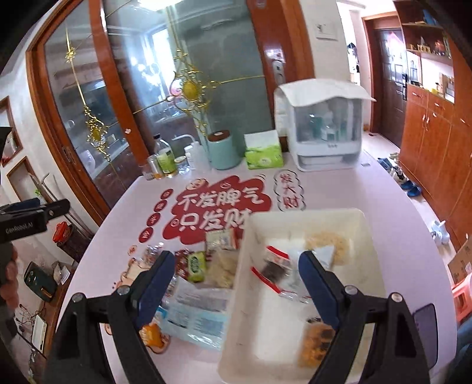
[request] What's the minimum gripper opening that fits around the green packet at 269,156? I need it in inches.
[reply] approx. 2.8 in
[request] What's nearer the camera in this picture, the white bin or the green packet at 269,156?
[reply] the white bin
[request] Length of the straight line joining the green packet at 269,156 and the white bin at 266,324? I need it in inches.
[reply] approx. 20.1 in
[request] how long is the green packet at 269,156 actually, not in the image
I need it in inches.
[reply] approx. 5.0 in
